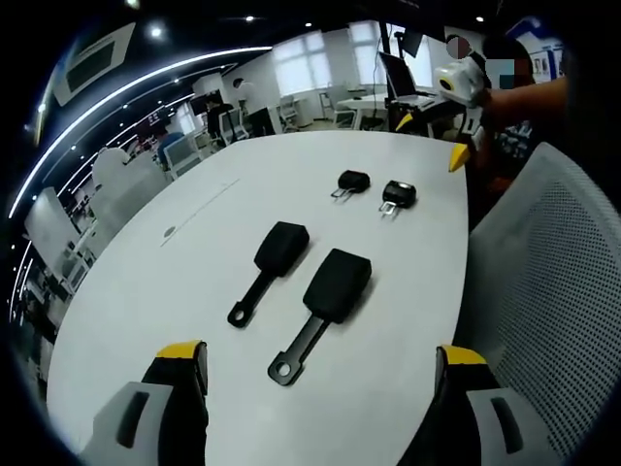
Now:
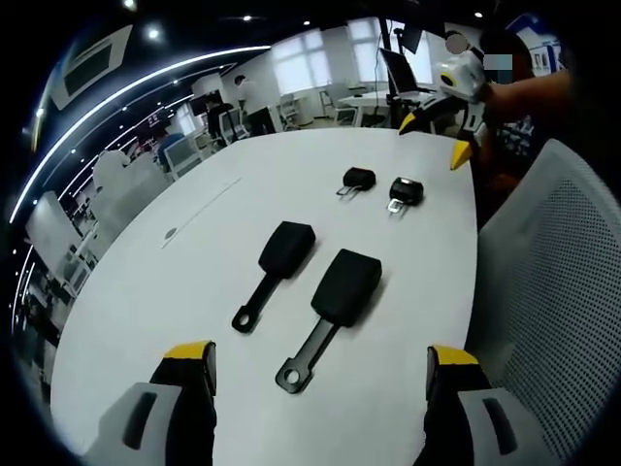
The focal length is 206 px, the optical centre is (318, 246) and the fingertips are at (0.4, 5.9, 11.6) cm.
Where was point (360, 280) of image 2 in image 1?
[350, 278]
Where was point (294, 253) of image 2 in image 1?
[288, 253]
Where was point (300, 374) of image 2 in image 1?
[291, 367]
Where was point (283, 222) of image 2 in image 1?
[278, 223]
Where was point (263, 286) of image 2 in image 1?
[258, 284]
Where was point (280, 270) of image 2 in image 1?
[275, 268]
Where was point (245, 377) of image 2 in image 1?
[239, 370]
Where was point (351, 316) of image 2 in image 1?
[341, 313]
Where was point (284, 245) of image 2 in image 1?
[279, 244]
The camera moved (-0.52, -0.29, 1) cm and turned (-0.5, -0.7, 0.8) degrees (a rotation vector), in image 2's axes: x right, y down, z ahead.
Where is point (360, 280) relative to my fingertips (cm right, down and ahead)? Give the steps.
In image 1: (350, 278)
Lens distortion: small
Corrected for the turn = (350, 278) rotated by (0.5, 0.7, -0.8) degrees = (353, 276)
Disparity in x = 353 - 360 = -7 px, too small to triangulate
Estimated depth ≈ 19.2 cm
Right of the camera ≈ 4.0 cm
Down from the camera ≈ 3.3 cm
Offset = (right, down, depth) - fingertips = (4.0, 3.3, 19.2) - (0.4, 5.9, 11.6) = (3.6, -2.6, 7.6) cm
Is that point where the fingertips would close? no
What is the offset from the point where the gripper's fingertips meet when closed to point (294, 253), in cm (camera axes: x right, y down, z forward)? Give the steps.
In image 1: (288, 253)
Lens distortion: small
Corrected for the turn = (288, 253) rotated by (0.5, 0.7, -0.8) degrees = (291, 252)
Disparity in x = 291 - 294 = -3 px, too small to triangulate
Estimated depth ≈ 24.8 cm
Right of the camera = (x - centre x) × depth / focal length = (294 - 318) × 24.8 / 206 = -2.9 cm
Down from the camera = (y - centre y) × depth / focal length = (253 - 246) × 24.8 / 206 = 0.8 cm
Offset = (right, down, depth) - fingertips = (-2.9, 0.8, 24.8) - (0.4, 5.9, 11.6) = (-3.3, -5.1, 13.2) cm
Is that point where the fingertips would close? no
